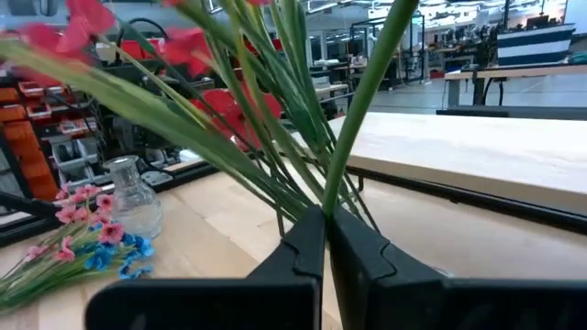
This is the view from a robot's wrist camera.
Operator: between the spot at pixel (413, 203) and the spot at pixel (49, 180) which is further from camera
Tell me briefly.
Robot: It would be the spot at pixel (49, 180).
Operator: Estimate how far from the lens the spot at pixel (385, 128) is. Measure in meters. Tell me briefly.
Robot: Close to 0.38 m.
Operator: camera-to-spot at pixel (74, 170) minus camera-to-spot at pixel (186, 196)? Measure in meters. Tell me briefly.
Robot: About 1.27 m.
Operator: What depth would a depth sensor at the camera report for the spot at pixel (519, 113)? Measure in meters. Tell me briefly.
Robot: Maybe 2.05 m.
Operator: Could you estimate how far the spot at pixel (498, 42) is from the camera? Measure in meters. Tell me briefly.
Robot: Around 2.13 m.
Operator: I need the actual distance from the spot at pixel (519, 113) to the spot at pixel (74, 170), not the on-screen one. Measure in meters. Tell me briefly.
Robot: Roughly 3.01 m.
